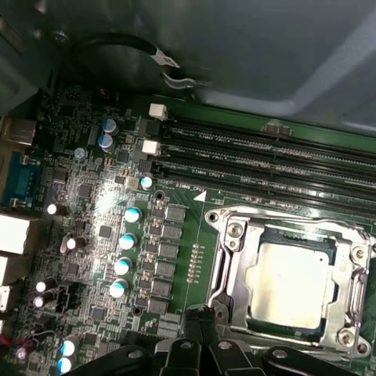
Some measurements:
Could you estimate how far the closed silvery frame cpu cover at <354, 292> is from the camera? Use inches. Close to 6.7 in.
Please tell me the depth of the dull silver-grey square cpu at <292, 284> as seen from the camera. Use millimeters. It's 168 mm away.
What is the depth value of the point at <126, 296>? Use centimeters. Somewhere near 17.3 cm.
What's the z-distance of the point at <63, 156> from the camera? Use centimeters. I'd estimate 17.7 cm.
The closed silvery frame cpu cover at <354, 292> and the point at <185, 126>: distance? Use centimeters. Somewhere around 13.1 cm.
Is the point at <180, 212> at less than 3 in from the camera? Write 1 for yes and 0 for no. 0
